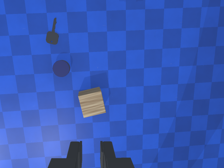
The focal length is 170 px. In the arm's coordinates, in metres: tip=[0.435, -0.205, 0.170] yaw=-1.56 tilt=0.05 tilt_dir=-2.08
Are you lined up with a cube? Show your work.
Cube: pixel (92, 102)
Where the gripper would land: (87, 99)
Offset right in the picture ≈ 0.010 m
Offset up in the picture ≈ -0.006 m
Picture right, in the arm's axes = (cos(yaw), sin(yaw)) = (cos(-1.56), sin(-1.56)) = (0.011, -1.000)
Picture up, in the arm's axes = (-sin(yaw), cos(yaw)) = (1.000, 0.011)
Move = offset right · picture right + offset up · picture up = 0.010 · (0.011, -1.000) + (-0.006) · (1.000, 0.011) = (-0.006, -0.010) m
Target = tip + move = (0.435, -0.205) + (-0.006, -0.010) = (0.429, -0.215) m
Length of the move = √((-0.006)² + (-0.010)²) = 0.012 m
Lined up (within 0.02 m)? 0.012 < 0.02, so yes
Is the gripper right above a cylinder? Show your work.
Cylinder: pixel (61, 68)
Where the gripper would land: (87, 99)
Offset right in the picture ≈ -0.056 m
Offset up in the picture ≈ 0.065 m
Picture right, in the arm's axes = (cos(yaw), sin(yaw)) = (cos(-1.56), sin(-1.56)) = (0.011, -1.000)
Picture up, in the arm's axes = (-sin(yaw), cos(yaw)) = (1.000, 0.011)
Move = offset right · picture right + offset up · picture up = -0.056 · (0.011, -1.000) + 0.065 · (1.000, 0.011) = (0.064, 0.057) m
Target = tip + move = (0.435, -0.205) + (0.064, 0.057) = (0.499, -0.148) m
Length of the move = √(0.064² + 0.057²) = 0.086 m
Lined up (within 0.02 m)? 0.086 ≥ 0.02, so no
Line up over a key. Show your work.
Key: pixel (52, 34)
Where the gripper would land: (87, 99)
Offset right in the picture ≈ -0.075 m
Offset up in the picture ≈ 0.137 m
Picture right, in the arm's axes = (cos(yaw), sin(yaw)) = (cos(-1.56), sin(-1.56)) = (0.011, -1.000)
Picture up, in the arm's axes = (-sin(yaw), cos(yaw)) = (1.000, 0.011)
Move = offset right · picture right + offset up · picture up = -0.075 · (0.011, -1.000) + 0.137 · (1.000, 0.011) = (0.136, 0.077) m
Target = tip + move = (0.435, -0.205) + (0.136, 0.077) = (0.571, -0.128) m
Length of the move = √(0.136² + 0.077²) = 0.156 m
Lined up already (within 0.02 m)? 0.156 ≥ 0.02, so no
